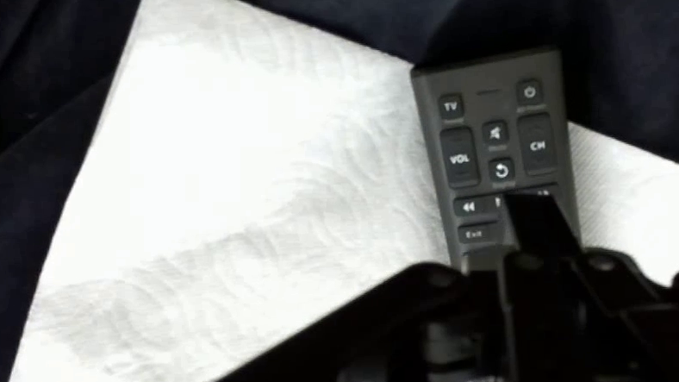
Question: If I'm looking through this camera, how far away is the dark grey remote @ (496, 150)?
1) 20 centimetres
2) 10 centimetres
3) 5 centimetres
Answer: 1

Question: I'd like the distance from the camera to point (403, 209).
1) 22 centimetres
2) 12 centimetres
Answer: 1

Question: So how far away from us is the folded white paper towel @ (216, 140) in this picture?
1) 21 centimetres
2) 15 centimetres
Answer: 1

